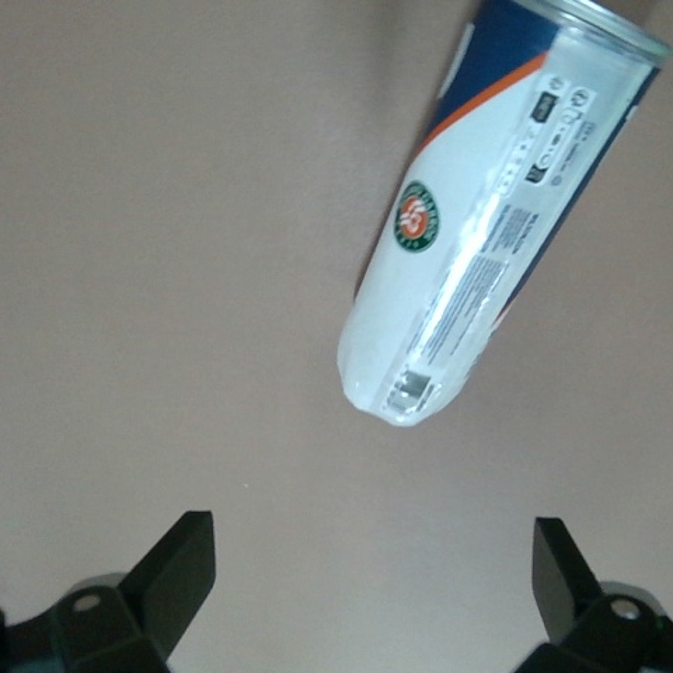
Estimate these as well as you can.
How far ahead of the fingertips is the can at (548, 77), measured along the gripper's pointing direction? A rough figure will do. Reply in plain English.
Answer: Close to 33 mm.
Q: in the tool frame, how should the end effector translate to align with the can? A rough figure will do. Reply in plain English.
Answer: Jog 58 mm to the right and 150 mm up.
